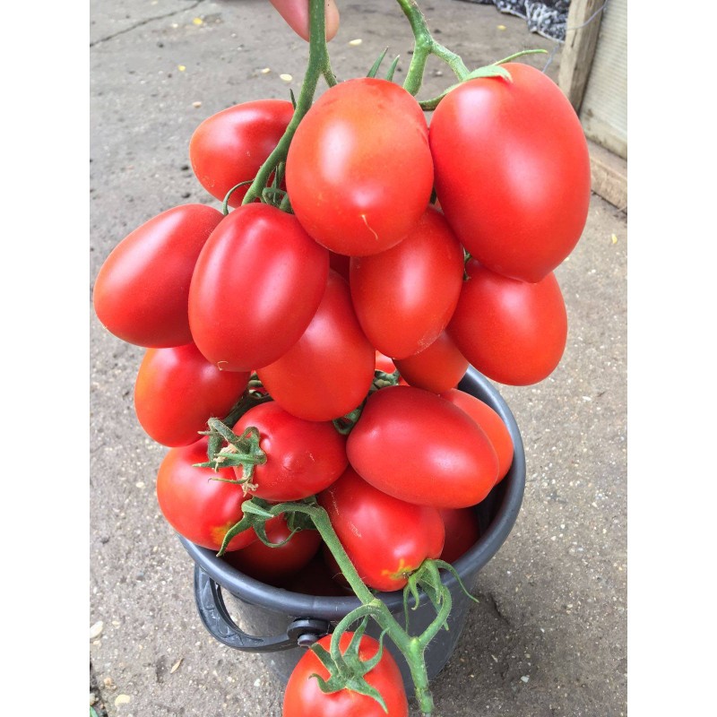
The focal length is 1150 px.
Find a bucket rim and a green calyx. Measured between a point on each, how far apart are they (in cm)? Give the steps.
Bucket rim: pixel (393, 598), depth ≈ 69.6 cm
Green calyx: pixel (349, 665), depth ≈ 63.5 cm
Gap in the image plane ≈ 3.6 cm
Depth gap = 69.6 − 63.5 = 6.1 cm
Total distance = √(gap in the image plane² + depth gap²) = √(3.6² + 6.1²) = 7.1 cm
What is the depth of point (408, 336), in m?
0.599
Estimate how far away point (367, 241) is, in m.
0.551
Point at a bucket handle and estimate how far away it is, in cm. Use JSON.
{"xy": [241, 638], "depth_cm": 73.6}
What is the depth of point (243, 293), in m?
0.572
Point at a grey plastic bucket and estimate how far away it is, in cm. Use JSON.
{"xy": [319, 615], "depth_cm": 68.6}
